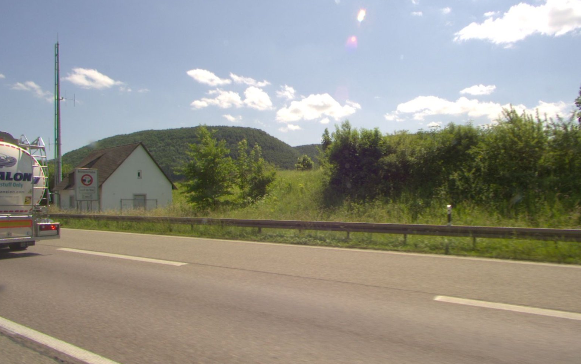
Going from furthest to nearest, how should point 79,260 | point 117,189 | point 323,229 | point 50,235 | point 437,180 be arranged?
point 117,189, point 437,180, point 323,229, point 50,235, point 79,260

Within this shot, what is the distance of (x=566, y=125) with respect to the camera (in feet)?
41.6

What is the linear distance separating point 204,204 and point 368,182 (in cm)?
1256

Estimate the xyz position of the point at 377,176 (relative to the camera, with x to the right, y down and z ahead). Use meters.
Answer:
(4.33, -0.23, 17.76)

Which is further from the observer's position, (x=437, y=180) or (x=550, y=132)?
(x=437, y=180)

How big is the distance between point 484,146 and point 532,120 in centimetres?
201

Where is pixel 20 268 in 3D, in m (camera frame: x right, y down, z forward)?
(-6.12, 1.89, 8.68)

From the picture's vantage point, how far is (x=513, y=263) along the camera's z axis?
8526 mm

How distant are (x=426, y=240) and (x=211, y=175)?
17.1 meters

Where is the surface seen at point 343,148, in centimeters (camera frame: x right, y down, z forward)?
(281, -170, 1906)

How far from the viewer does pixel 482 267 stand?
26.2 ft

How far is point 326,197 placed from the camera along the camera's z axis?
18.7m

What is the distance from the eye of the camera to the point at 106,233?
1829 centimetres

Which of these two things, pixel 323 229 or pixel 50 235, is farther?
pixel 323 229

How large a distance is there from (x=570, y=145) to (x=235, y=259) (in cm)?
1253

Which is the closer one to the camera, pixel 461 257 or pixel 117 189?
pixel 461 257

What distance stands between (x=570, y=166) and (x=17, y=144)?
61.9ft

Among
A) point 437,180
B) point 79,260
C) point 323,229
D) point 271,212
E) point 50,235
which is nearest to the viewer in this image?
point 79,260

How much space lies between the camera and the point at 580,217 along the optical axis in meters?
11.0

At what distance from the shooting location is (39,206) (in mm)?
10891

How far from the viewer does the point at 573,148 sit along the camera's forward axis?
1282 centimetres

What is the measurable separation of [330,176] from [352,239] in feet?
28.2

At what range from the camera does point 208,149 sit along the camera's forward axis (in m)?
22.9
